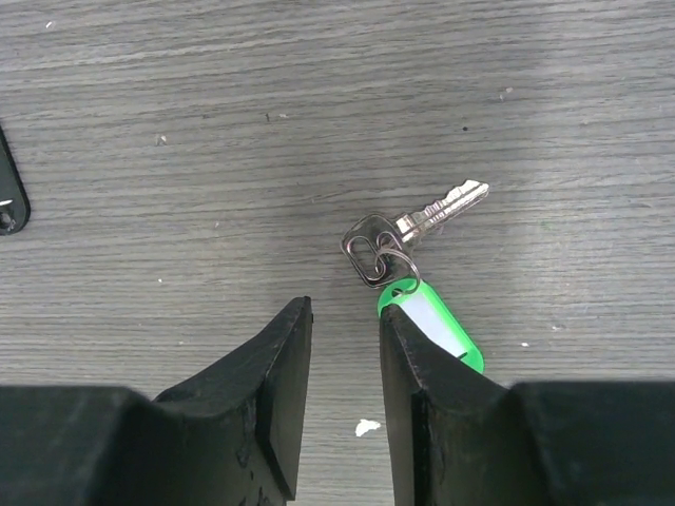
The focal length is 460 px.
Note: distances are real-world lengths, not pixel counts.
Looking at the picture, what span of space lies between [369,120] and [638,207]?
9.2 cm

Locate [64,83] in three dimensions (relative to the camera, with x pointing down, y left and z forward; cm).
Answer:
(-6.0, 9.6, 16.3)

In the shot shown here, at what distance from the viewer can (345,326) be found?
167 millimetres

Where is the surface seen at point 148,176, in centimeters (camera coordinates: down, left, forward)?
(-2.7, 6.8, 16.6)

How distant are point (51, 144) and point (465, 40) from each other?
0.15 metres

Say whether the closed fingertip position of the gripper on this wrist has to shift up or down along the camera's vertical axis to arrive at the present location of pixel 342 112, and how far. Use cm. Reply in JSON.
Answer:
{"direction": "up", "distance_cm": 6.6}

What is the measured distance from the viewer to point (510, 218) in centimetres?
15.0

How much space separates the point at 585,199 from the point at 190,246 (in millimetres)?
138

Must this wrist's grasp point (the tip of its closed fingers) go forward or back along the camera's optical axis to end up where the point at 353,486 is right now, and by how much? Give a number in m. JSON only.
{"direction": "forward", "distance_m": 0.032}

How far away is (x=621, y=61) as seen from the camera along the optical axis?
13.5 cm

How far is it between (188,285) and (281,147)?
63 millimetres

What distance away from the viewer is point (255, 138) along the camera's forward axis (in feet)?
0.52

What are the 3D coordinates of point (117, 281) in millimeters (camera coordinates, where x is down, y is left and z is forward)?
(11, 84, 177)

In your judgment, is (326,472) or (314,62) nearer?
(314,62)

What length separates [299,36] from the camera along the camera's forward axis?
14.8cm

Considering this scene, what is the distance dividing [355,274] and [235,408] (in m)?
0.10

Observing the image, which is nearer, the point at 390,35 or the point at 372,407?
the point at 390,35

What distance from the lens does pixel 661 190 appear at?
141 millimetres

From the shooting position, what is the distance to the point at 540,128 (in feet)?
0.47

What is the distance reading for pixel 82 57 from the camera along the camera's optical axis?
0.527 ft

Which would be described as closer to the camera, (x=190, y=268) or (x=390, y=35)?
(x=390, y=35)

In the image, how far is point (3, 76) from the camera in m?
0.17

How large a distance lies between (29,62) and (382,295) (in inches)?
5.88

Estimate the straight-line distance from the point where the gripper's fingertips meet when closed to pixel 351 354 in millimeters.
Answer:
27

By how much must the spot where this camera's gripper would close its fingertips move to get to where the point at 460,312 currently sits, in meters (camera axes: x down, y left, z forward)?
(0.001, -0.041, 0.011)
